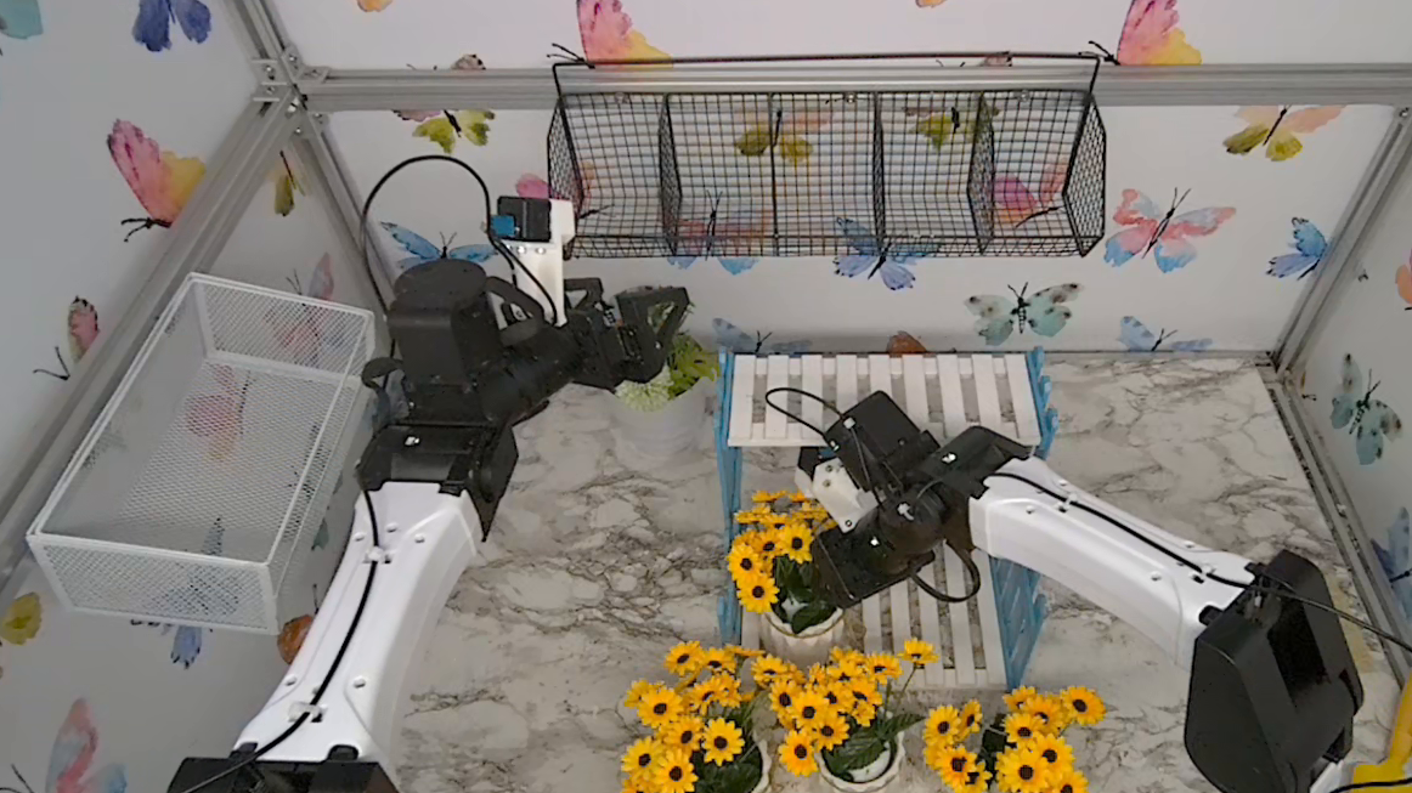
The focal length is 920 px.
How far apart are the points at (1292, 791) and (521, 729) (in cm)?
69.2
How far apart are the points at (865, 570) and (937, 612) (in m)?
0.212
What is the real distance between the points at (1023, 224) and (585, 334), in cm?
64.9
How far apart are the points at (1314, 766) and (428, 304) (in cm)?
59.2
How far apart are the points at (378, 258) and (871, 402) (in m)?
0.735
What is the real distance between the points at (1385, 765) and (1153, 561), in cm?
54.0
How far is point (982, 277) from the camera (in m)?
1.183
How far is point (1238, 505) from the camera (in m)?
1.088
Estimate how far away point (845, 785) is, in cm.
80.1
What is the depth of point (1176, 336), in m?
1.261
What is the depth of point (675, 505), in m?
1.087
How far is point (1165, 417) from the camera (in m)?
1.176
